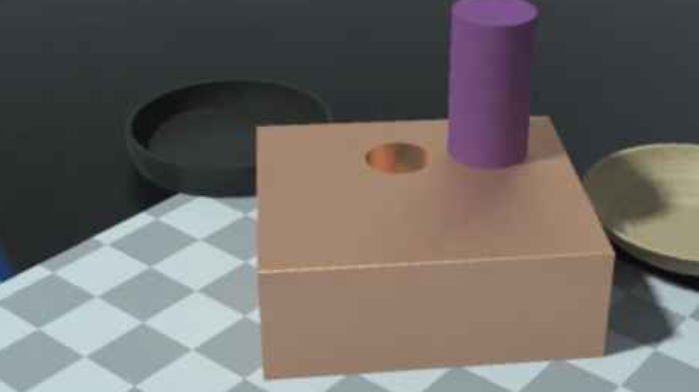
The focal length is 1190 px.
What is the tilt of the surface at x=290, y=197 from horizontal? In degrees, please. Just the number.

0

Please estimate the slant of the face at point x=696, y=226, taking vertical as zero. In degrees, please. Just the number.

90

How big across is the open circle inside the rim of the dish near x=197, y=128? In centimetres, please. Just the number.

10.4

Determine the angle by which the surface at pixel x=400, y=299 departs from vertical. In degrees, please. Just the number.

0

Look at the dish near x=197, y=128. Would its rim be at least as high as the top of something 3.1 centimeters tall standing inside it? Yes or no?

no

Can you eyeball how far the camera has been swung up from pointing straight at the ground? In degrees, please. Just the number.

60

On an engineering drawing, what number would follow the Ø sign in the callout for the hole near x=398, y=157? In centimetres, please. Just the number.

3.0

